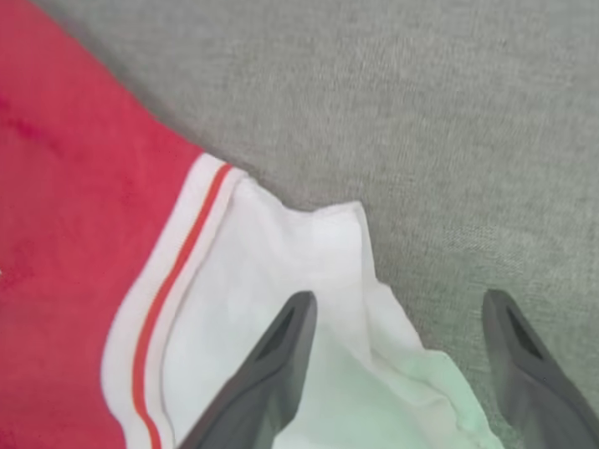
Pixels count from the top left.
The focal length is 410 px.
- I'd like the distance from the camera to the surface at (428, 144).
- ~6.3 inches
- Does the surface at (494, 29) sit beyond the 12 inches mark from the camera? Reply YES or NO.
- NO
- Along the viewing direction, how far away is the surface at (509, 290)?
- ~5.5 inches
- i need the depth for the surface at (47, 120)
- ~6.9 inches
- What depth would a depth sensor at the camera report for the surface at (575, 306)?
- ~5.3 inches
- The surface at (473, 385) is how far from the camera?
- ~5.4 inches
- How far does the surface at (509, 290) sit from the surface at (489, 34)?
- ~4.4 inches
